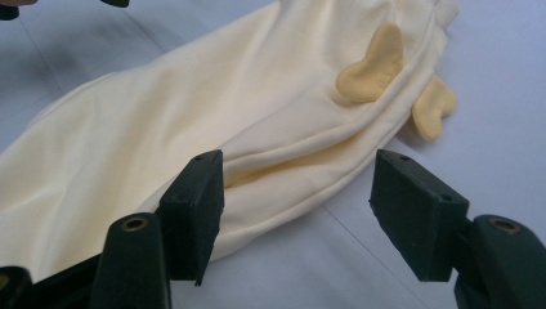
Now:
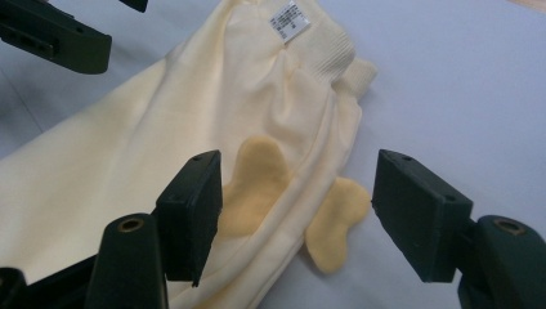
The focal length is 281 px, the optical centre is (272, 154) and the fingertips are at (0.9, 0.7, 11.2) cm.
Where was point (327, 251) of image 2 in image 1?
[429, 122]
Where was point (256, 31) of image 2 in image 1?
out of view
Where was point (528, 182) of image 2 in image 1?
out of view
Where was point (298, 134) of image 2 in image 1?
[410, 35]
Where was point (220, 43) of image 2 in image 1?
out of view
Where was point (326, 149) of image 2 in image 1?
[428, 51]
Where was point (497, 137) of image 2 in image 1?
out of view
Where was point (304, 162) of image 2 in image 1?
[414, 55]
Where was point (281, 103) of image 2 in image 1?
[393, 17]
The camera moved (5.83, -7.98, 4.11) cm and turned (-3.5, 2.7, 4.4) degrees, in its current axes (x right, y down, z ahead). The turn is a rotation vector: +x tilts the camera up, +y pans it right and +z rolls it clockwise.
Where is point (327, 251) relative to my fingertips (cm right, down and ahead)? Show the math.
Same point in image 1: (429, 122)
Lens distortion: small
With the camera's turn undone = (429, 122) rotated by (3.5, -2.7, -4.4) degrees = (410, 94)
Parallax in y = 94 - 251 = -157 px
Pixels from centre = 94 - 154 = -60 px
Depth = (focal length * move down - pixels from centre * move ahead) / parallax = (281 * (-7.98) - (-60) * 4.11) / (-157) = (-2242.38 - (-246.6)) / (-157) = -1995.78 / (-157) = 12.7 cm
Right of the camera = (x - centre x) * depth / focal length = (327 - 272) * 12.7 / 281 = 2.5 cm
Down from the camera = (y - centre y) * depth / focal length = (251 - 154) * 12.7 / 281 = 4.4 cm
Offset = (right, down, depth) - fingertips = (2.5, 4.4, 12.7) - (0.9, 0.7, 11.2) = (1.6, 3.7, 1.5) cm
Would the fingertips close on that exact spot? no
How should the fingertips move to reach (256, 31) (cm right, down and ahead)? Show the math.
Same point in image 1: out of view, so can't triangulate
Depth ~ 15.0 cm
Right of the camera = (x - centre x) * depth / focal length = (256 - 272) * 15.0 / 281 = -0.9 cm
Down from the camera = (y - centre y) * depth / focal length = (31 - 154) * 15.0 / 281 = -6.6 cm
Offset = (right, down, depth) - fingertips = (-0.9, -6.6, 15.0) - (0.9, 0.7, 11.2) = (-1.8, -7.3, 3.8) cm
Would the fingertips close on that exact spot? no
